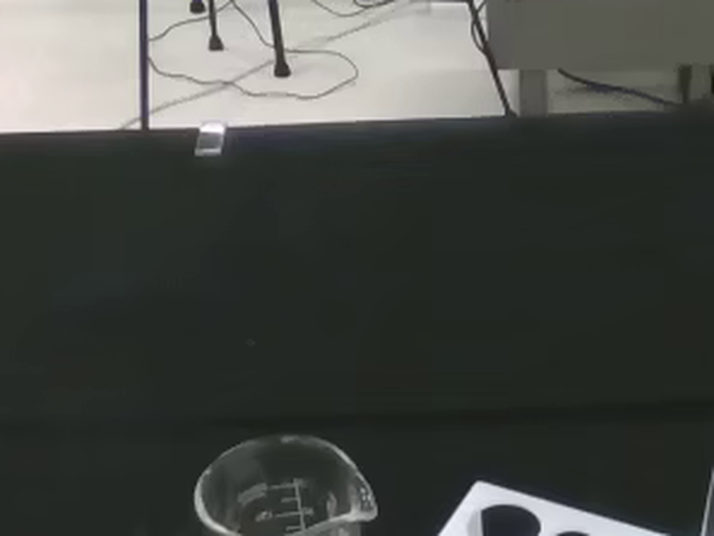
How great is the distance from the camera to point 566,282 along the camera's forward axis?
89.5 centimetres

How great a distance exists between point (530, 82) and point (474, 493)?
2129mm

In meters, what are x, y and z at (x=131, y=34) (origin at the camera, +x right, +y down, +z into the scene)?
(-0.442, -0.460, 3.051)

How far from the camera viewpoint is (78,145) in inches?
42.51

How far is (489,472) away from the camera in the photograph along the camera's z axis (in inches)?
29.72

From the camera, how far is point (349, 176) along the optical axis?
1018 mm

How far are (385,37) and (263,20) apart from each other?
0.262m

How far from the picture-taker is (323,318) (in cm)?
88.4

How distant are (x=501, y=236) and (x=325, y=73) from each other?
197.3cm

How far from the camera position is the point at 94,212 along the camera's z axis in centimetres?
100.3

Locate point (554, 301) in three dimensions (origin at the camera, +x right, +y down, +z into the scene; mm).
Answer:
(118, 20, 879)

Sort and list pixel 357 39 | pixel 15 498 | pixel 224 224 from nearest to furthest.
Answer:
pixel 15 498 → pixel 224 224 → pixel 357 39

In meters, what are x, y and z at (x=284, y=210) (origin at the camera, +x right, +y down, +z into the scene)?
(-0.047, -0.038, 0.988)

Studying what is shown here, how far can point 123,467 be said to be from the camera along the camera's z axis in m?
0.784

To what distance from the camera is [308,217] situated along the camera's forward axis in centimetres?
97.8

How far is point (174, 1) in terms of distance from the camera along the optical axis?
10.413 feet

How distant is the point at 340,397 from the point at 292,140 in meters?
0.302

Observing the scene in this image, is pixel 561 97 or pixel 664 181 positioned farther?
pixel 561 97

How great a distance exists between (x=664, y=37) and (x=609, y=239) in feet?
5.579

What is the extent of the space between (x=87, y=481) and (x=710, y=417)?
33.1 centimetres

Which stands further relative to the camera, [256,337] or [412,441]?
[256,337]

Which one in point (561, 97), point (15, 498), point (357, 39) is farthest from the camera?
point (357, 39)

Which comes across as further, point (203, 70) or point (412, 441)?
point (203, 70)
